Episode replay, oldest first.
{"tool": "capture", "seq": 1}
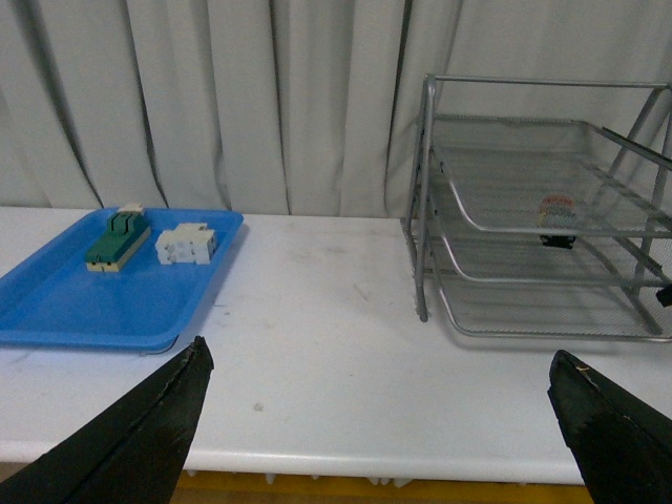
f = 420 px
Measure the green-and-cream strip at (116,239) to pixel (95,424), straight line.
0.624m

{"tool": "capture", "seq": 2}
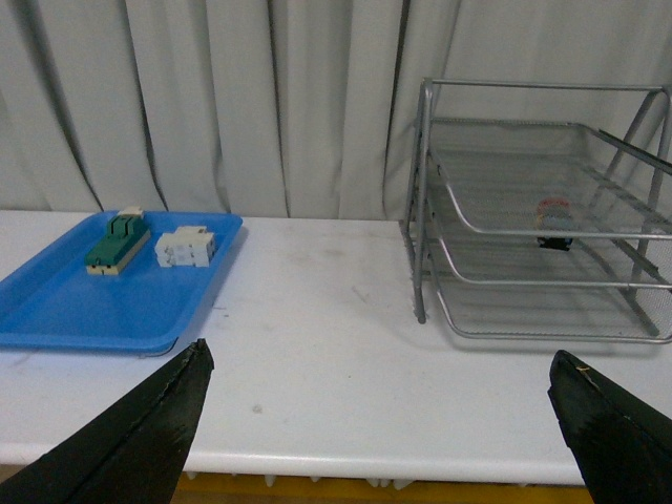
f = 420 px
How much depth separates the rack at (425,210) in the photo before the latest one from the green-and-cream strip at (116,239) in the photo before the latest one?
0.093m

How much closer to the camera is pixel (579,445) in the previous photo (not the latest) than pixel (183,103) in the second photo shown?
0.547m

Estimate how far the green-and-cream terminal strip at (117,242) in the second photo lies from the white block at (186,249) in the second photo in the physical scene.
0.115m

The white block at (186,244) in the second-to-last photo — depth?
0.601m

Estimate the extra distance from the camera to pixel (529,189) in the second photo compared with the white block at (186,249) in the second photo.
0.100m

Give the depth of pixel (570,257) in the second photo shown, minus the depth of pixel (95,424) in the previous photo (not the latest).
0.578m

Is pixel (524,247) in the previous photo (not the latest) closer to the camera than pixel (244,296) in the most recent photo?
No

